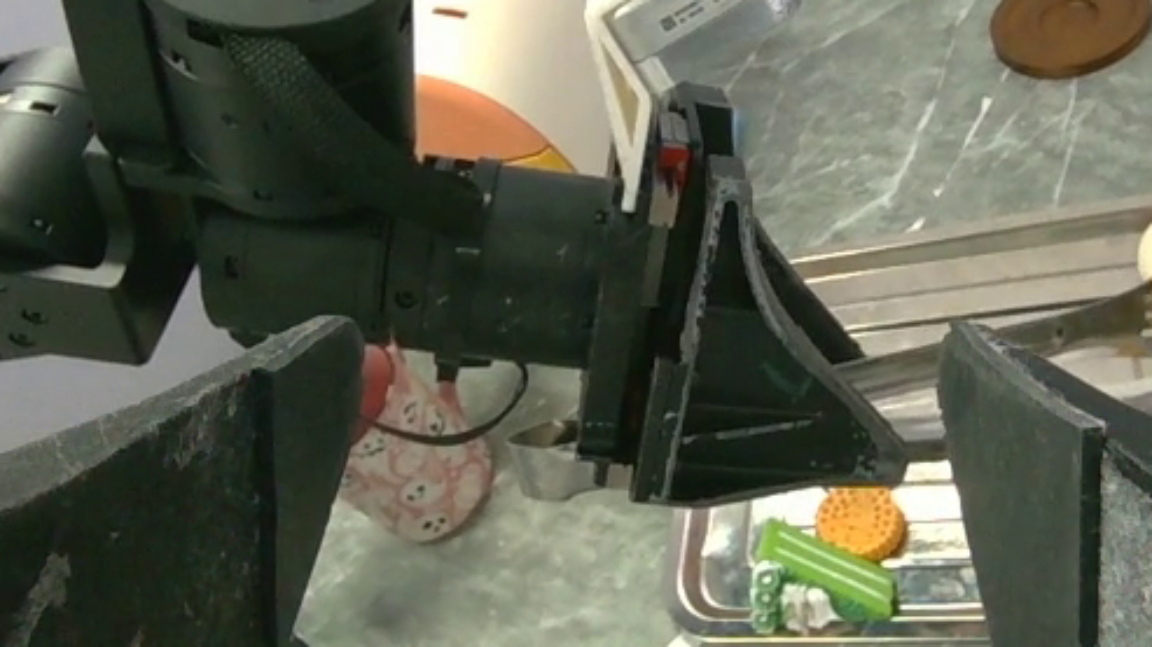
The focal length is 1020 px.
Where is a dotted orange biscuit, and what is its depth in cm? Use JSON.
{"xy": [856, 522], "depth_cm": 54.4}
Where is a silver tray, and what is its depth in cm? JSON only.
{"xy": [1029, 265], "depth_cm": 61.7}
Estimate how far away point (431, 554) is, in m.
0.666
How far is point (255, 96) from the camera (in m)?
0.218
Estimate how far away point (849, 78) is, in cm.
79.6
